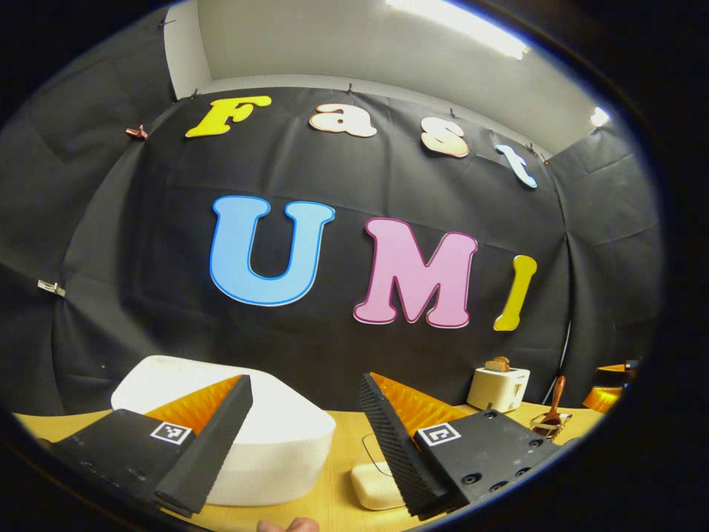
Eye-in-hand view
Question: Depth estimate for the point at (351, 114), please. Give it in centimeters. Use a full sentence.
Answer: Measured from the camera, the point at (351, 114) is 71 centimeters away.

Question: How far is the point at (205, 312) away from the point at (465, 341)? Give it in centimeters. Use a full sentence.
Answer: The Euclidean distance from the point at (205, 312) to the point at (465, 341) measures 75 centimeters.

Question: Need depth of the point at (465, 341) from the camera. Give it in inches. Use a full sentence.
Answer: The z-distance from the camera to the point at (465, 341) is 25 inches.

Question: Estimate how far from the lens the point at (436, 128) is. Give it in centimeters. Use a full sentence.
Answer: In this image, the depth of the point at (436, 128) is roughly 73 centimeters.

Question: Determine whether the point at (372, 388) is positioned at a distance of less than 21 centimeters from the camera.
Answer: yes

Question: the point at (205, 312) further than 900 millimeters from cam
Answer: no

